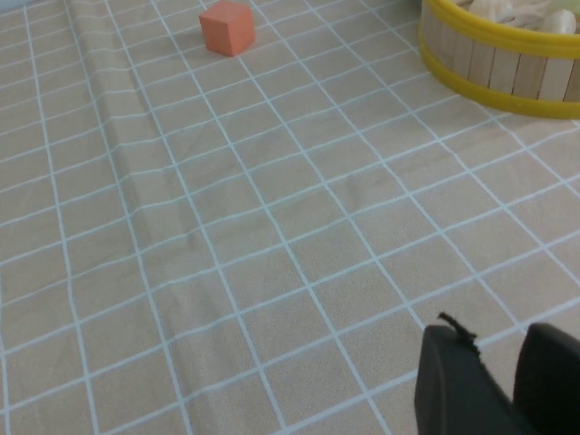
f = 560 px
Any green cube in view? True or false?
false
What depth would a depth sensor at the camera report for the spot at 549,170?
roughly 15.8 inches
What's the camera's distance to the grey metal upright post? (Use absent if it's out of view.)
absent
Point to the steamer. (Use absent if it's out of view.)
528,70
